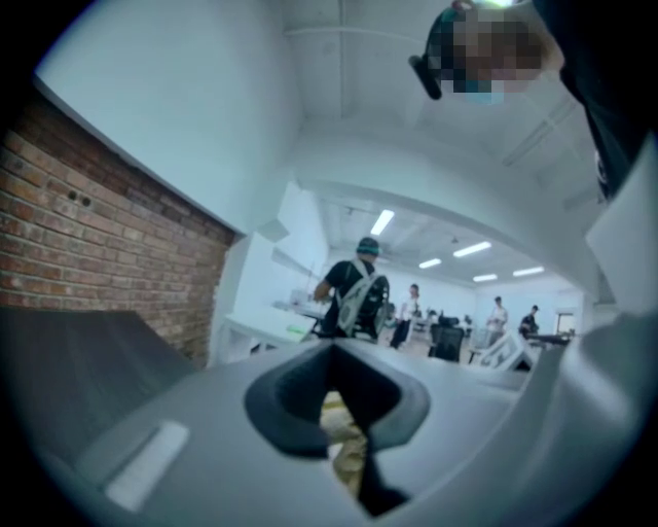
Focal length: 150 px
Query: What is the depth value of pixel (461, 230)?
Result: Roughly 3.19 m.
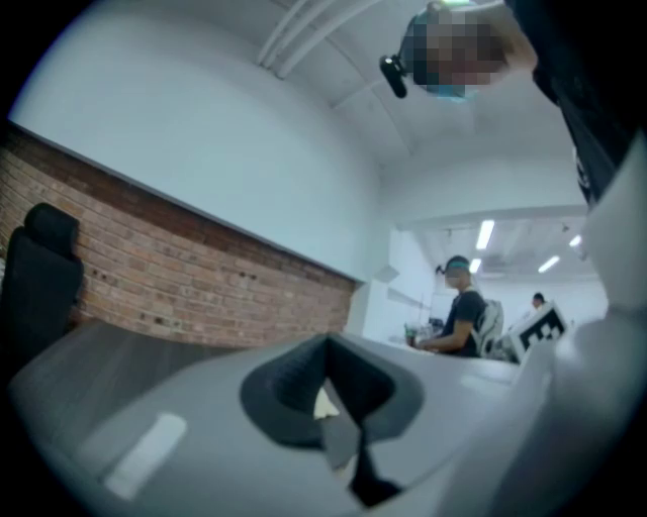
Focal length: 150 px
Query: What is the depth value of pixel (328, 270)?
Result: Roughly 1.28 m.
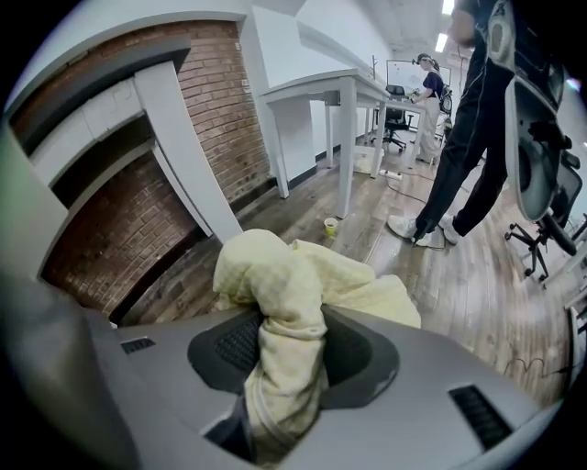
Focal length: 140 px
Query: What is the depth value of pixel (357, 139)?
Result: Roughly 2.01 m.
